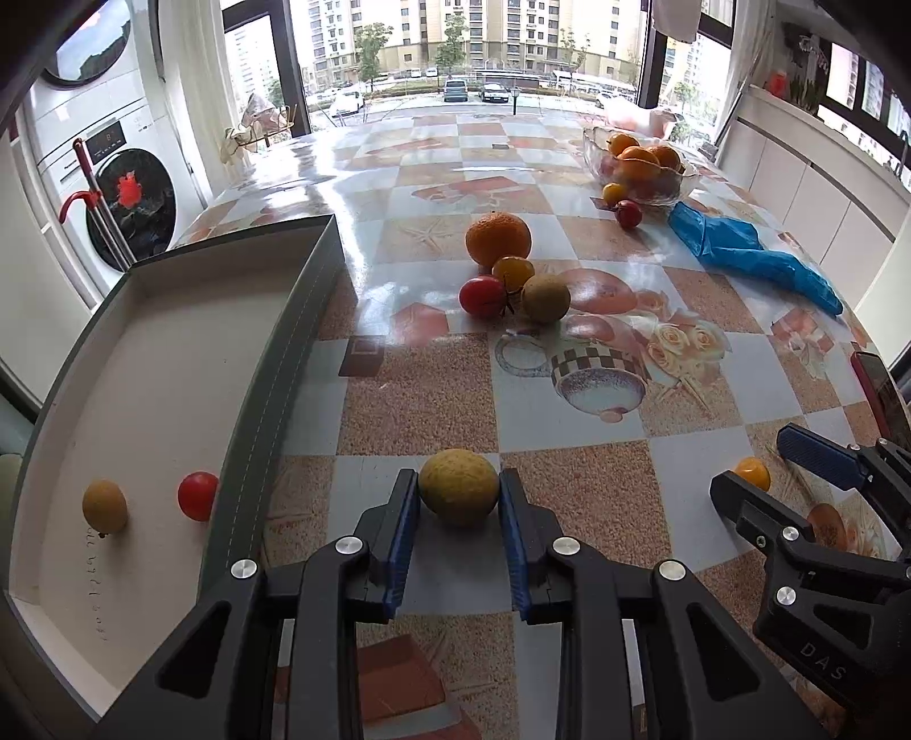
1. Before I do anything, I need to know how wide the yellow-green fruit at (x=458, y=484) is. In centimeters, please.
2.6 centimeters
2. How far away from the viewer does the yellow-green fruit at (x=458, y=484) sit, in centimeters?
10.6 centimeters
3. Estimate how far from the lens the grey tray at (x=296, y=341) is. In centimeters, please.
14.9 centimeters
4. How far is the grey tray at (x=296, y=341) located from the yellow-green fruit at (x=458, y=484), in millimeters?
101 millimeters
